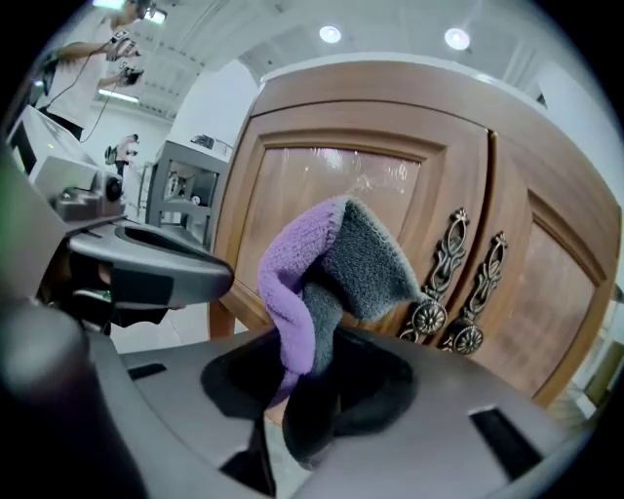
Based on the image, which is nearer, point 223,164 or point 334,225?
point 334,225

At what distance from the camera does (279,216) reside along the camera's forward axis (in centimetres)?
15.0

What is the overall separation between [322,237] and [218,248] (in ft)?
0.632

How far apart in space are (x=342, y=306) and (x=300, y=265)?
0.045 metres

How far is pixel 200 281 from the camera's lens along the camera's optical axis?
0.078 m

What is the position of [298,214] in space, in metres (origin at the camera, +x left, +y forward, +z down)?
(0.012, 0.139, -0.037)

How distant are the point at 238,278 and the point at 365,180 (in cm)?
18.9

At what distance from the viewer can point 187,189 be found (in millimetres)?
1035

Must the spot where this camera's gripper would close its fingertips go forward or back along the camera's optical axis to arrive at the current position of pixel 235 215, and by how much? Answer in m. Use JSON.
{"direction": "forward", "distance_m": 0.069}

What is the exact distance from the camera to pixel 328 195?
124mm

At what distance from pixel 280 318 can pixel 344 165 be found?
0.415 feet

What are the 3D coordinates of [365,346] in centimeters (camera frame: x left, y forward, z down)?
(-2.8, 6.6, 4.8)

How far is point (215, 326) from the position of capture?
0.811 feet

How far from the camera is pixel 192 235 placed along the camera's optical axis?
102.8 cm

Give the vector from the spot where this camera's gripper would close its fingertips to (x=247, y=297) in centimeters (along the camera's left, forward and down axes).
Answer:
(7.6, 7.1, 0.5)

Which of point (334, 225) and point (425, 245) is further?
point (425, 245)

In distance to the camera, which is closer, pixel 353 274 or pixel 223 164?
pixel 353 274

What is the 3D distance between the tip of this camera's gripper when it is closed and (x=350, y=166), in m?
0.133

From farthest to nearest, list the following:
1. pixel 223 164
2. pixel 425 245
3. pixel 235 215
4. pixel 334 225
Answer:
1. pixel 223 164
2. pixel 235 215
3. pixel 425 245
4. pixel 334 225

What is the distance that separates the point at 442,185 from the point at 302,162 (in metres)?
0.123

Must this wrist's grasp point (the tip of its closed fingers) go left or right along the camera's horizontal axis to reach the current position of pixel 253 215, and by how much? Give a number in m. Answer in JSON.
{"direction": "left", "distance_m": 0.062}

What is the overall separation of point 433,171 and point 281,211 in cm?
13.8

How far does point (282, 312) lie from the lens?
7.2 cm

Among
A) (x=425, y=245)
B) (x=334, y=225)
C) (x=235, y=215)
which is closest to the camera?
(x=334, y=225)

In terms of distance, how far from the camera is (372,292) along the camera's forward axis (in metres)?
0.081

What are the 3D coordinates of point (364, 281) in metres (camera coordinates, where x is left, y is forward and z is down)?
(-0.030, 0.080, 0.016)

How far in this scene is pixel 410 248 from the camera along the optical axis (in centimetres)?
9.2
